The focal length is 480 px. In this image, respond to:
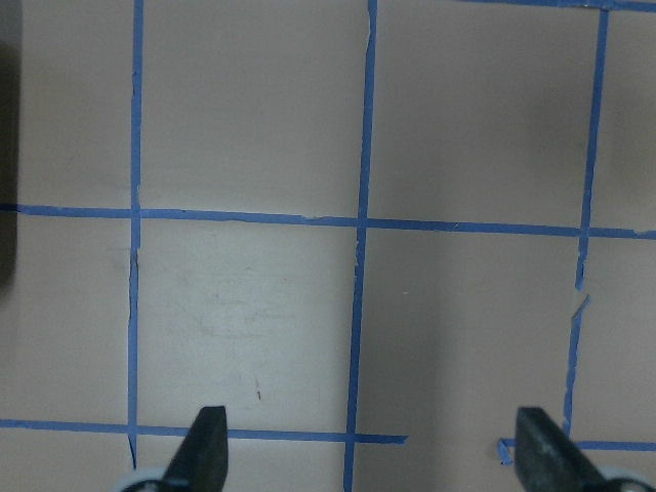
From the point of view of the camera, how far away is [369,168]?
50.8 centimetres

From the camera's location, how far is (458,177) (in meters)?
0.510

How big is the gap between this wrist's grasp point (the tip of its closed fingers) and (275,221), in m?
0.368

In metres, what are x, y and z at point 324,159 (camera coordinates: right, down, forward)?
(-0.007, -0.095, 0.507)

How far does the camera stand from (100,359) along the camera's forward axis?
521 millimetres

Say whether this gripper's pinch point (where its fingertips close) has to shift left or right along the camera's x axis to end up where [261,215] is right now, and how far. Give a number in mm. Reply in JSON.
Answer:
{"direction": "left", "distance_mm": 86}

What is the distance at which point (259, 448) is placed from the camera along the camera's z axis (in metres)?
0.532

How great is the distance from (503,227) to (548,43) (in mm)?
198

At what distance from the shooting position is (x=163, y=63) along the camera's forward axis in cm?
49.6

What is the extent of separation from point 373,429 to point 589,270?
297 mm

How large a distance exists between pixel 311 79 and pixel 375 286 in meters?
0.231

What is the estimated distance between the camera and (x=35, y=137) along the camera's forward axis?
1.640ft

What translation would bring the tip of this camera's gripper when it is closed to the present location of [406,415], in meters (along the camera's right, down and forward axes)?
(0.072, 0.130, 0.371)

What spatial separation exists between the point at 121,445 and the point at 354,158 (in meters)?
0.409

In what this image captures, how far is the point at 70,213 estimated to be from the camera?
50.7 centimetres

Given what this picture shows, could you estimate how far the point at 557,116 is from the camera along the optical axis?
507 mm

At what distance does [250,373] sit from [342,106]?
1.006 feet

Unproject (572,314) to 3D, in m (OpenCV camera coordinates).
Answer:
(0.267, 0.073, 0.524)

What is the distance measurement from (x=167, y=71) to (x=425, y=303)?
0.370m

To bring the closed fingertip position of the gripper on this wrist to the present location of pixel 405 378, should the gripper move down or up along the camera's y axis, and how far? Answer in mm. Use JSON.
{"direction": "down", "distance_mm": 88}

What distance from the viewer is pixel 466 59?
1.641ft

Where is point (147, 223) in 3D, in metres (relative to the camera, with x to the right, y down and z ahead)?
(-0.197, -0.026, 0.509)
